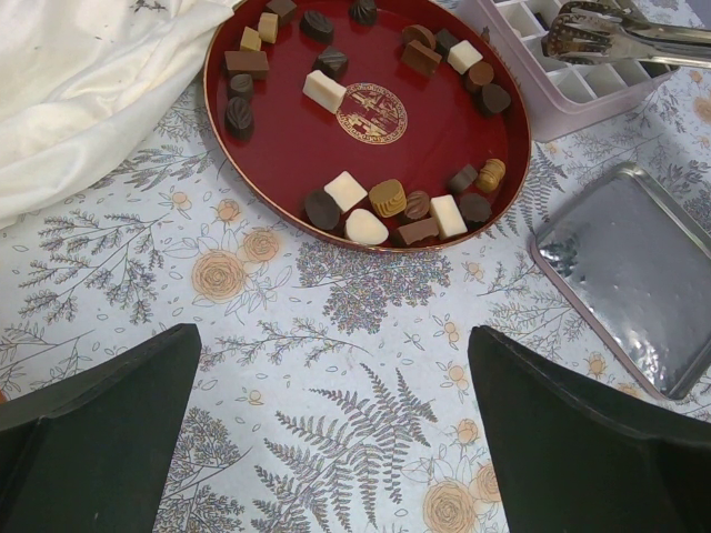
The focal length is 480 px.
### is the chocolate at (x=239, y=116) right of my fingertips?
No.

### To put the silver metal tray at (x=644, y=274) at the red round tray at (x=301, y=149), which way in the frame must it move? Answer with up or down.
Up.

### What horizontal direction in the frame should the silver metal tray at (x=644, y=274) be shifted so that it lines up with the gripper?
Left.

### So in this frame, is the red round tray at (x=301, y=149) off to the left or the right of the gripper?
Left.

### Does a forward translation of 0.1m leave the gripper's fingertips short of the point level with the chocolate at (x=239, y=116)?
Yes.

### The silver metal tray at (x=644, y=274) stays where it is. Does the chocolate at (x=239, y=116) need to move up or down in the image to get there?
Down.

